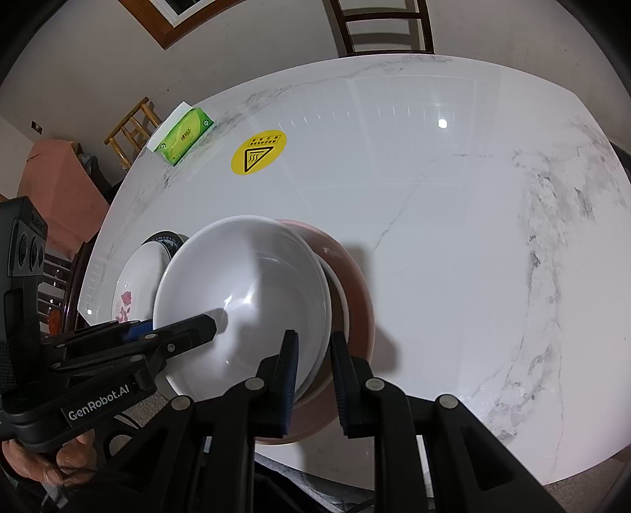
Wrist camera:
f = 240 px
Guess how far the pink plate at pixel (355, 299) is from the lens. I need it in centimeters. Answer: 13.1
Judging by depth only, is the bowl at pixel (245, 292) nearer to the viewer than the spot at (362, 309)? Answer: no
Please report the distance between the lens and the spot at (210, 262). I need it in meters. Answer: 0.154
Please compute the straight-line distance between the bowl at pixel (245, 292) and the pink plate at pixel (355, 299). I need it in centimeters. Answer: 8.2
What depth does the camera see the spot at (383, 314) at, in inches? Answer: 7.8
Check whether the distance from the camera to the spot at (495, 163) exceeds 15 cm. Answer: yes
